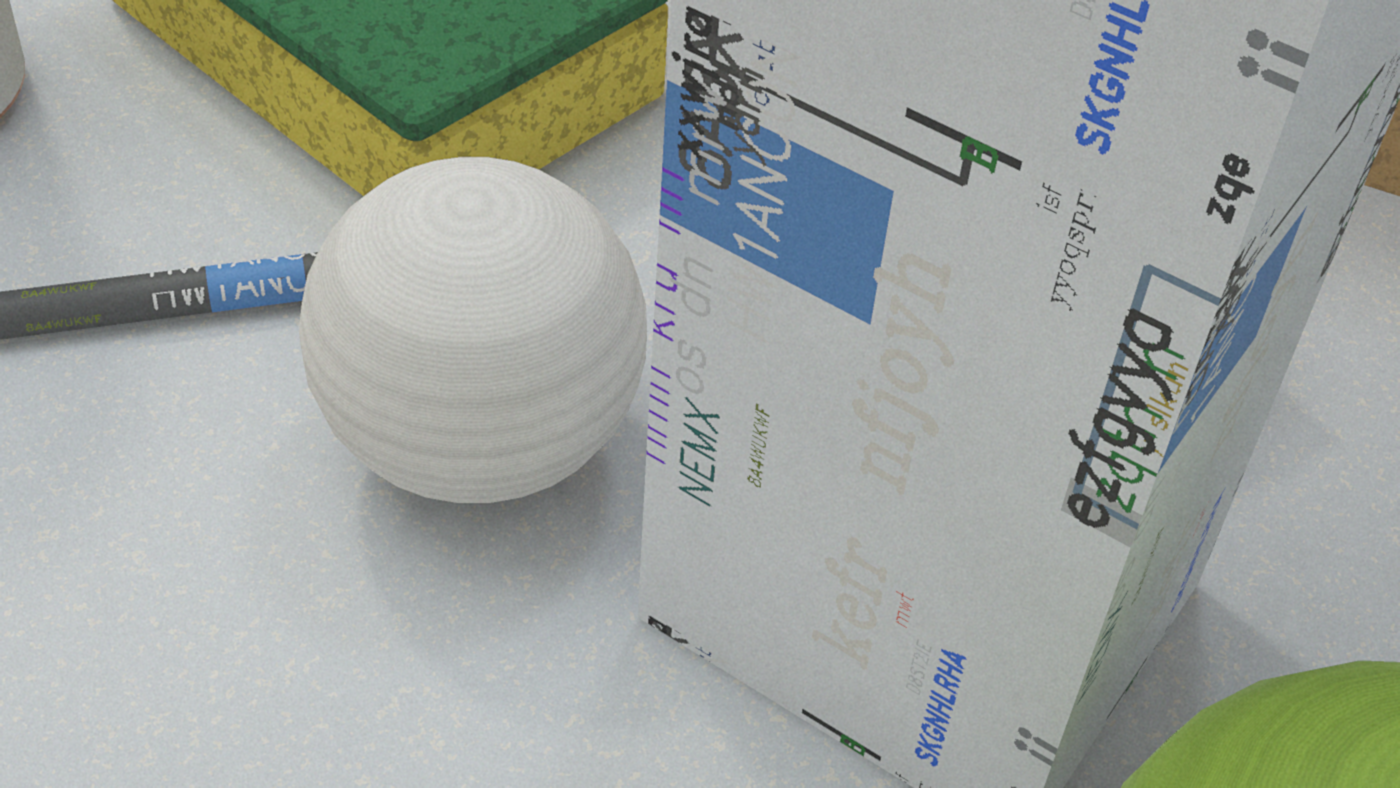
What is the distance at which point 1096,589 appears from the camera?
0.240 metres

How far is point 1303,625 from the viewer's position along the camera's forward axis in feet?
1.048

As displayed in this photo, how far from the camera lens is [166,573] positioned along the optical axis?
31.3cm

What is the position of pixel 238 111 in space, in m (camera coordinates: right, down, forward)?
(-0.095, -0.058, 0.393)

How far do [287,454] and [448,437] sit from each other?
52 mm

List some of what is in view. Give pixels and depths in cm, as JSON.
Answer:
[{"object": "ball", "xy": [473, 330], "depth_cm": 28.7}]

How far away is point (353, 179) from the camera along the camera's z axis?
0.374 m

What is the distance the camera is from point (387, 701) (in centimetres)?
29.9

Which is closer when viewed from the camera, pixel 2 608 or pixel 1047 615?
pixel 1047 615

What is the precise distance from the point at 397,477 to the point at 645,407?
0.185ft

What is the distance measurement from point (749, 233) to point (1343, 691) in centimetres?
9.1

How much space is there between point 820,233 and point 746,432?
4.2cm

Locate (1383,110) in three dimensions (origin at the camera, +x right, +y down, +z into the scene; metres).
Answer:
(0.085, -0.035, 0.239)

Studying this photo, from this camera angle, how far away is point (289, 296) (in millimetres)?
352

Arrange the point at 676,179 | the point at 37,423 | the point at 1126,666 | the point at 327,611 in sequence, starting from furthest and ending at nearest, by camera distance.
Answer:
1. the point at 37,423
2. the point at 327,611
3. the point at 1126,666
4. the point at 676,179

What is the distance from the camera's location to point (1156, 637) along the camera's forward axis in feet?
1.007

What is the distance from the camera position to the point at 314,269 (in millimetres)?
304

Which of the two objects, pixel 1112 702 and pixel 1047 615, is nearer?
pixel 1047 615
